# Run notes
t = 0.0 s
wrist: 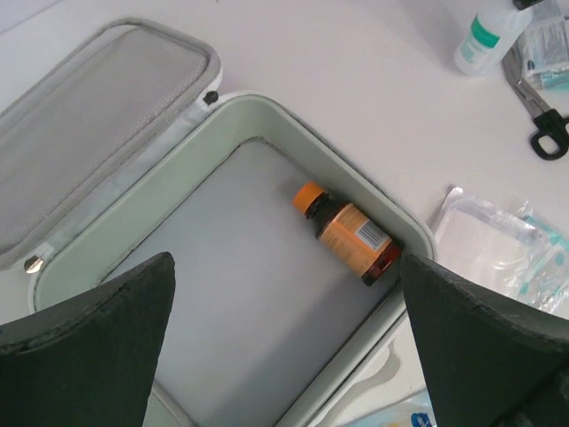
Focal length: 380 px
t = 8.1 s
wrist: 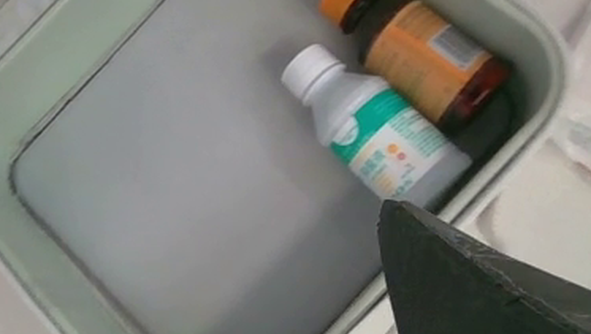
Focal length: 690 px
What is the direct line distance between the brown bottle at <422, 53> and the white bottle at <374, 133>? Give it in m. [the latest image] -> 0.046
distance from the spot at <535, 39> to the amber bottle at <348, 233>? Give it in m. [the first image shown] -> 0.299
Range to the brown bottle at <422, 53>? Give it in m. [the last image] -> 0.345
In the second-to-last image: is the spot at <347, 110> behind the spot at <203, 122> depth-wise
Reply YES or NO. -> YES.
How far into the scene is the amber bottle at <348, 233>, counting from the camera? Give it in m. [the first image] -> 0.314
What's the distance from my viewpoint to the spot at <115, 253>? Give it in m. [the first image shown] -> 0.350
